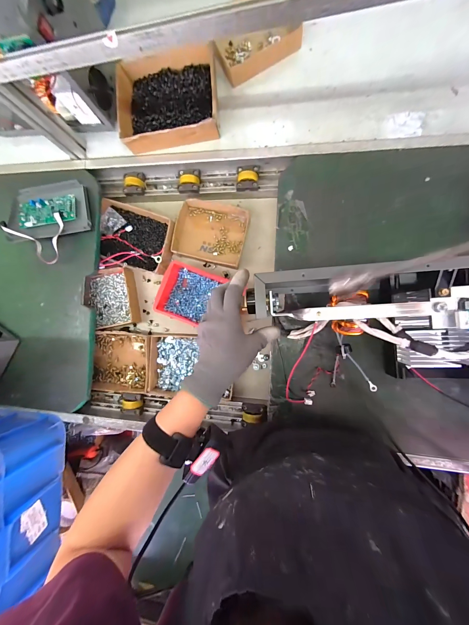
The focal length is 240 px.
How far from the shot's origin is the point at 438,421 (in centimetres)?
47.6

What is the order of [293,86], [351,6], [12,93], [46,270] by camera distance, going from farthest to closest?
[46,270] > [293,86] > [12,93] > [351,6]

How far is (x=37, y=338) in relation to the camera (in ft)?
2.06

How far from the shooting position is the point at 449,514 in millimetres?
372

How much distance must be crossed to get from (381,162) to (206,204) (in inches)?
15.51

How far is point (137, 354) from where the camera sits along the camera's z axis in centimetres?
65.9

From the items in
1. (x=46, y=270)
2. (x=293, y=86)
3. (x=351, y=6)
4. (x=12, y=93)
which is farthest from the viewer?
(x=46, y=270)

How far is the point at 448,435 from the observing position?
0.48 metres

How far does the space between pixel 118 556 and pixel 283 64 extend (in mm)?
878

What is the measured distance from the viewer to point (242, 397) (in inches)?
23.20

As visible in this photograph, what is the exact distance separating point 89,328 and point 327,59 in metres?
0.82

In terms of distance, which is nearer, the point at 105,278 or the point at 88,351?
the point at 88,351

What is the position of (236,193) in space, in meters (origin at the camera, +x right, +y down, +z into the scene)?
(0.004, -0.291, 0.596)

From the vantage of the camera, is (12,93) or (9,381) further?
(9,381)

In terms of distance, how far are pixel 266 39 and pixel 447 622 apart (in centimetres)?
86.7

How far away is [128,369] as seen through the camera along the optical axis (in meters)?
0.66

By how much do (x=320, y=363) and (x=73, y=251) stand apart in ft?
2.09

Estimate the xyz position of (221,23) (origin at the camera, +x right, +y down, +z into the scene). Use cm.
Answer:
(-1.6, -35.1, 29.6)

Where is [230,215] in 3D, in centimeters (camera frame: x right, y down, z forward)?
(-1.0, -25.0, 62.6)

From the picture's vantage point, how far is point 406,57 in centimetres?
51.3

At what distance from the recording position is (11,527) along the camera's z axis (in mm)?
480

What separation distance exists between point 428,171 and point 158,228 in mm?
610
